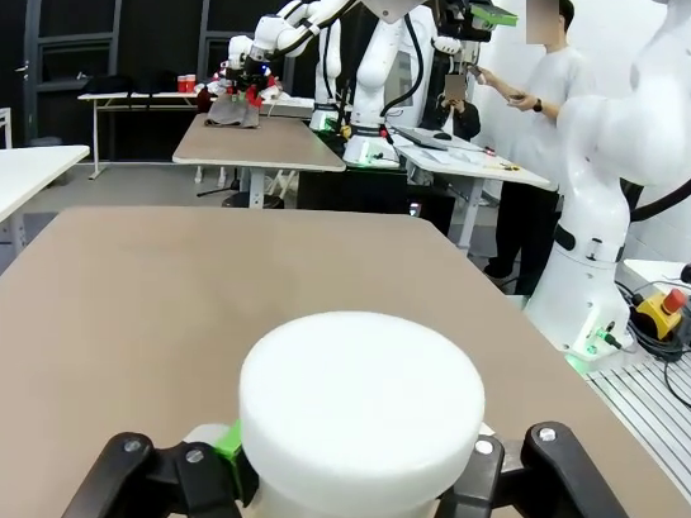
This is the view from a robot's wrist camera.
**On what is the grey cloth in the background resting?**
On a brown-topped table.

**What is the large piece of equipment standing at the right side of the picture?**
It is a white robot arm.

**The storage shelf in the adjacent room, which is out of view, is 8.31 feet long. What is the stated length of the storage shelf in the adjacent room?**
8.31 feet

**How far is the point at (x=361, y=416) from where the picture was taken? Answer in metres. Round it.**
about 0.08 m

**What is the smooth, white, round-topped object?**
It is a white cylindrical object, resembling a container with a lid.

